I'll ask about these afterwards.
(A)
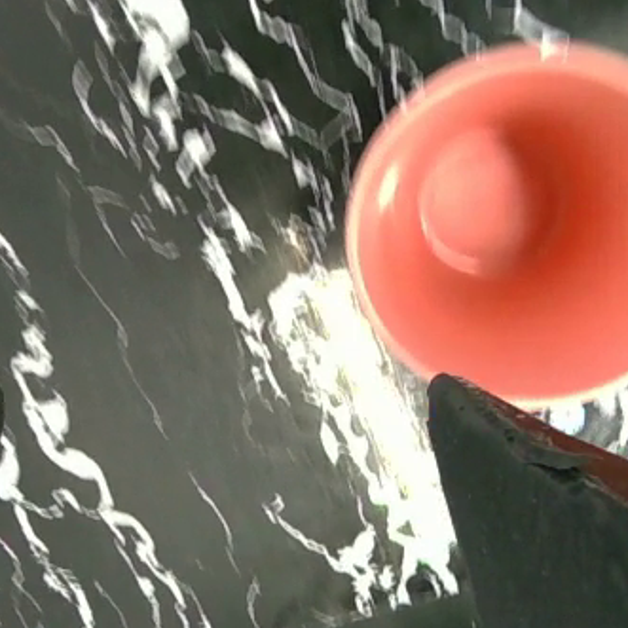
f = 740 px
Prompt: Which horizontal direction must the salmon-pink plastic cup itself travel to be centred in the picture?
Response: left

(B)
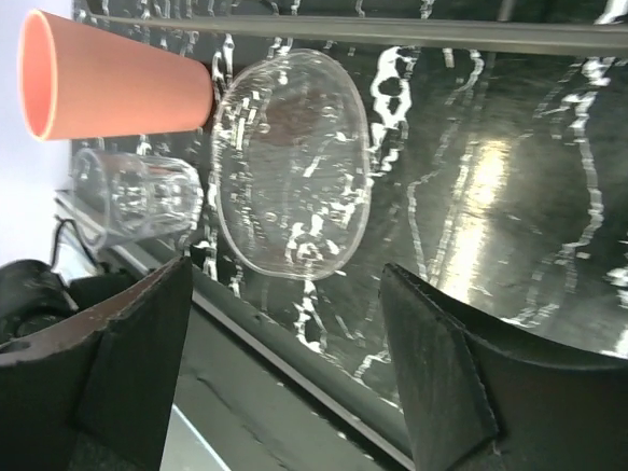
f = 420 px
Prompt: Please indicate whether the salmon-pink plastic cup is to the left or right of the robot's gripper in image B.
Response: left

